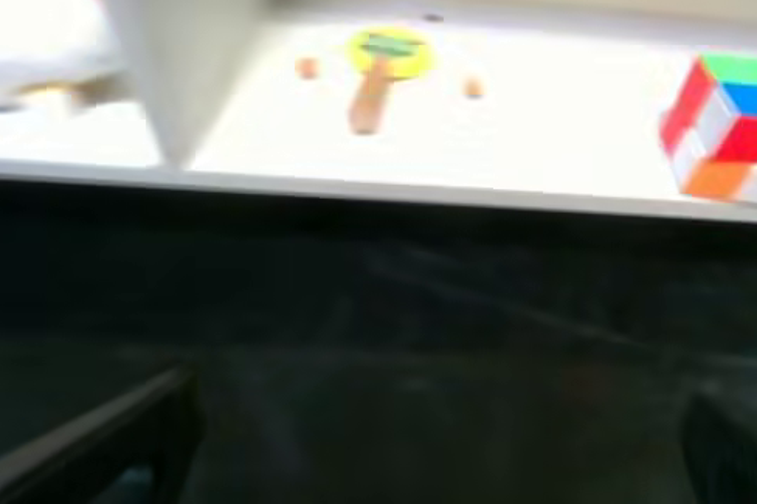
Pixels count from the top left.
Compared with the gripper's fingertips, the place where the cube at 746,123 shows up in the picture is higher.
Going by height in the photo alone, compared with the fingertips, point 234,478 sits lower.
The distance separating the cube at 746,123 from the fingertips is 7 in.
